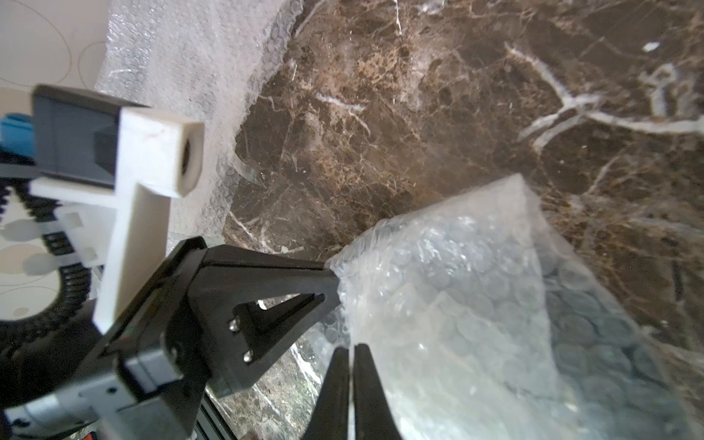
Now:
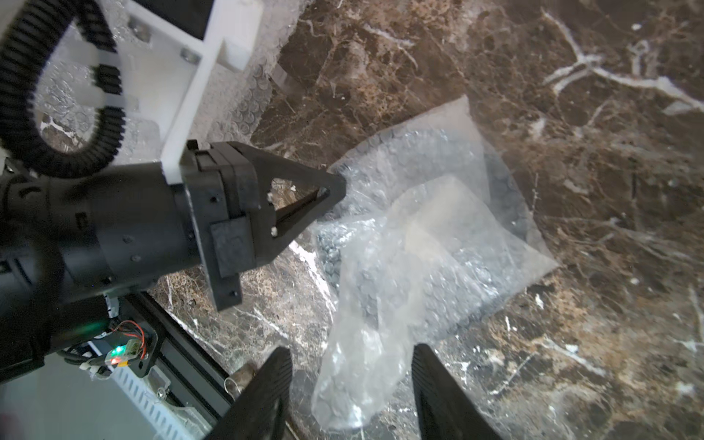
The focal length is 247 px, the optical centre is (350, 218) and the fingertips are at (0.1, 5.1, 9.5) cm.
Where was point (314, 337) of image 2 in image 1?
[301, 419]
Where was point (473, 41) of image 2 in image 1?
[427, 97]
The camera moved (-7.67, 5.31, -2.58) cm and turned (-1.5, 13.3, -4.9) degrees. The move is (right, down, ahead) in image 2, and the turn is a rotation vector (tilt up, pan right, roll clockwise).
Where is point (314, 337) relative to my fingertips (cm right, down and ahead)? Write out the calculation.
Match in image 1: (301, 419)
Lens distortion: small
Corrected for the turn = (301, 419) rotated by (1.5, -13.3, 4.9) degrees = (221, 417)
Disparity in x = 221 - 314 = -93 px
Pixels from centre = 221 - 350 = -129 px
Depth = (focal length * move right - pixels from centre * move ahead) / disparity = (247 * (-7.67) - (-129) * (-2.58)) / (-93) = (-1894.49 - 332.82) / (-93) = -2227.31 / (-93) = 23.9 cm
Right of the camera: about -3.5 cm
Down from the camera: about 10.8 cm
Offset = (right, down, depth) - fingertips = (-3.5, 10.8, 23.9) - (0.1, 5.1, 9.5) = (-3.6, 5.7, 14.4) cm
Between the fingers? no
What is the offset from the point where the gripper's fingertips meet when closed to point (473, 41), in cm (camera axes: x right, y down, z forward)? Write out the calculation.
Match in image 1: (427, 97)
Lens distortion: small
Corrected for the turn = (427, 97) rotated by (1.5, -13.3, 4.9) degrees = (378, 99)
Disparity in x = 378 - 473 = -95 px
Pixels from centre = 378 - 350 = 28 px
Depth = (focal length * move right - pixels from centre * move ahead) / disparity = (247 * (-7.67) - 28 * (-2.58)) / (-95) = (-1894.49 - (-72.24)) / (-95) = -1822.25 / (-95) = 19.2 cm
Right of the camera: about 9.6 cm
Down from the camera: about -12.8 cm
Offset = (right, down, depth) - fingertips = (9.6, -12.8, 19.2) - (0.1, 5.1, 9.5) = (9.5, -17.9, 9.7) cm
Between the fingers? no
